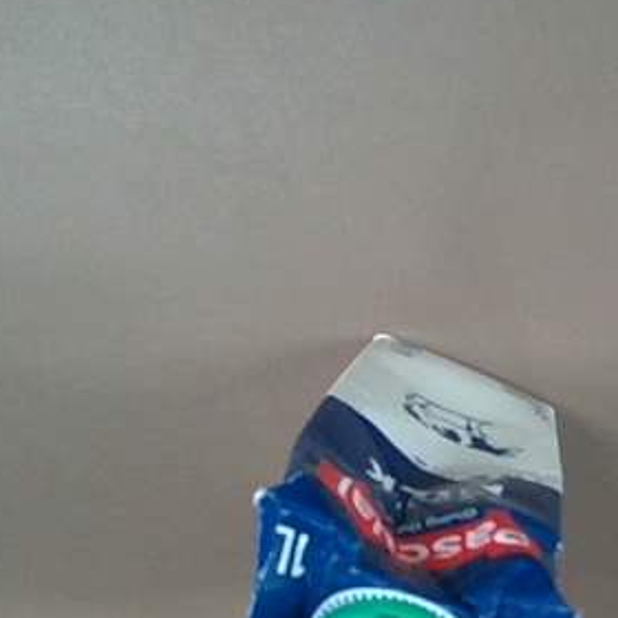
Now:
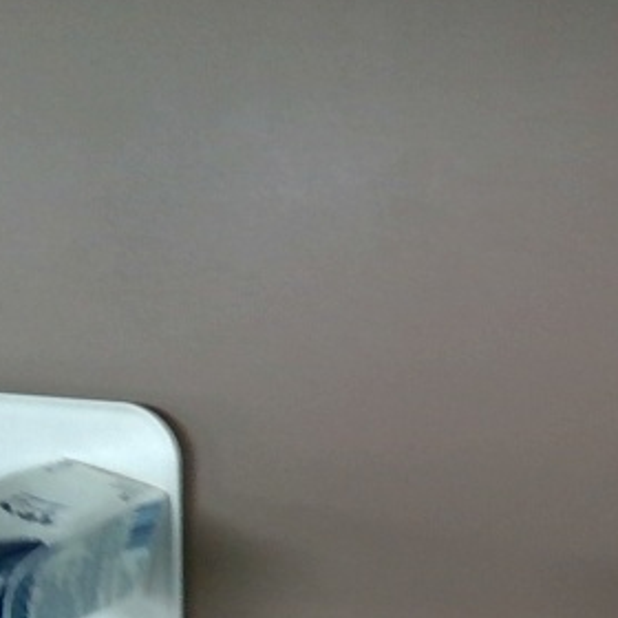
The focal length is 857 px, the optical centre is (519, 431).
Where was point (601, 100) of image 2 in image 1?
out of view
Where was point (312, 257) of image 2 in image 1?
out of view
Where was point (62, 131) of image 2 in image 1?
out of view
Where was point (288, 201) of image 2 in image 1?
out of view
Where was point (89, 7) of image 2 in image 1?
out of view
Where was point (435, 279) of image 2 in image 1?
out of view
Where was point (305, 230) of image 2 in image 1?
out of view
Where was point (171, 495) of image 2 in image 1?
out of view
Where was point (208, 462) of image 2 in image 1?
out of view
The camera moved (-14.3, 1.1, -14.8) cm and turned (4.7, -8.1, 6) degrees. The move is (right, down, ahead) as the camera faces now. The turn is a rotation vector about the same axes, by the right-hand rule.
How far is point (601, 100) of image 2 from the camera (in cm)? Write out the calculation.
In image 1: out of view, so can't triangulate
Depth ~ 46.4 cm
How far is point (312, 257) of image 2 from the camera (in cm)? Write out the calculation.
In image 1: out of view, so can't triangulate
Depth ~ 49.7 cm
